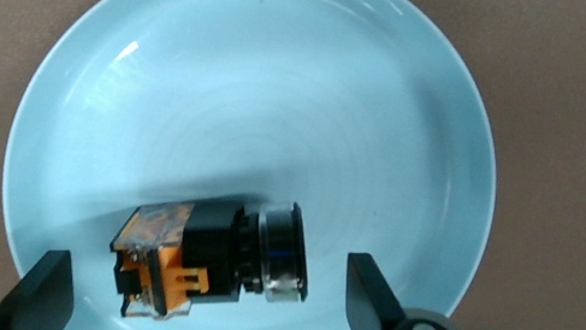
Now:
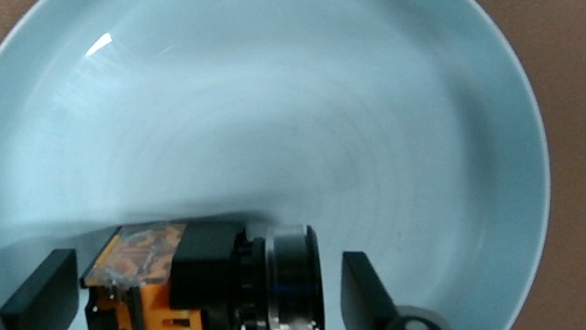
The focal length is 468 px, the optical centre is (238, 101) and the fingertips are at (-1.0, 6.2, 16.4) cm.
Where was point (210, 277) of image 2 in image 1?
[214, 242]
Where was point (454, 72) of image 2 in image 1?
[415, 75]
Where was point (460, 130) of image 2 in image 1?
[423, 123]
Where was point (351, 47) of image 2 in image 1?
[330, 55]
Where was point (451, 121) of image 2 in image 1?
[415, 115]
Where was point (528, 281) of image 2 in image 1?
[481, 249]
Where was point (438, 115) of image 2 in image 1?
[404, 110]
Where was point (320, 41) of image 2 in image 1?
[304, 50]
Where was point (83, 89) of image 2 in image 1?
[109, 92]
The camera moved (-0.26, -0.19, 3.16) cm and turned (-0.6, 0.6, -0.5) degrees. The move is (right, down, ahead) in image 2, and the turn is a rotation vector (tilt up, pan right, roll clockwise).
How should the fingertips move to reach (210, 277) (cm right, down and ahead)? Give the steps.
Same point in image 1: (214, 242)
Lens distortion: small
Without the rotation = (214, 242) rotated by (0.6, -0.6, 0.5) degrees = (208, 237)
Shift in y = 237 - 277 = -40 px
Pixels from centre = 237 - 101 = 136 px
Depth = (focal length * move down - pixels from centre * move ahead) / shift = (468 * (-0.19) - 136 * 3.16) / (-40) = (-88.92 - 429.76) / (-40) = -518.68 / (-40) = 13.0 cm
Right of the camera = (x - centre x) * depth / focal length = (210 - 238) * 13.0 / 468 = -0.8 cm
Down from the camera = (y - centre y) * depth / focal length = (277 - 101) * 13.0 / 468 = 4.9 cm
From the fingertips = (right, down, depth) - fingertips = (-0.8, 4.9, 13.0) - (-1.0, 6.2, 16.4) = (0.2, -1.3, -3.4) cm
Is that point where the fingertips would close? maybe
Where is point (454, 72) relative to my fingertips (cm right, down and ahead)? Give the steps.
Same point in image 1: (415, 75)
Lens distortion: small
Without the rotation = (415, 75) rotated by (0.6, -0.6, 0.5) degrees = (410, 72)
Shift in x = 410 - 454 = -44 px
Pixels from centre = 410 - 238 = 172 px
Depth = (focal length * move right - pixels from centre * move ahead) / shift = (468 * (-0.26) - 172 * 3.16) / (-44) = (-121.68 - 543.52) / (-44) = -665.2 / (-44) = 15.1 cm
Right of the camera = (x - centre x) * depth / focal length = (454 - 238) * 15.1 / 468 = 7.0 cm
Down from the camera = (y - centre y) * depth / focal length = (72 - 101) * 15.1 / 468 = -0.9 cm
From the fingertips = (right, down, depth) - fingertips = (7.0, -0.9, 15.1) - (-1.0, 6.2, 16.4) = (8.0, -7.1, -1.3) cm
Is that point where the fingertips would close? no
